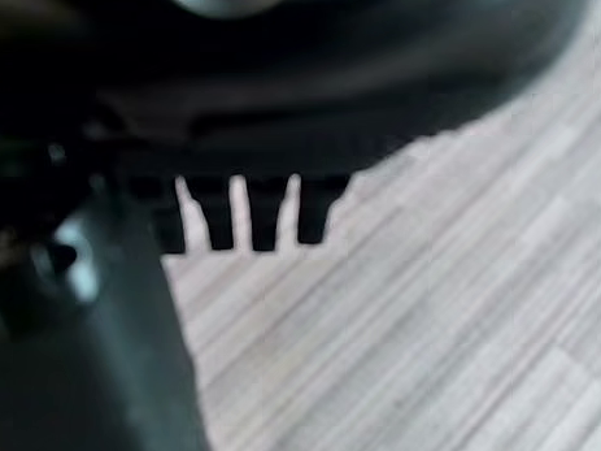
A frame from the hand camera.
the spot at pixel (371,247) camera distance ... 67 cm
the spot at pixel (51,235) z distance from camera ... 6 cm
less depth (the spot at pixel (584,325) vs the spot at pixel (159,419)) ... the spot at pixel (159,419)
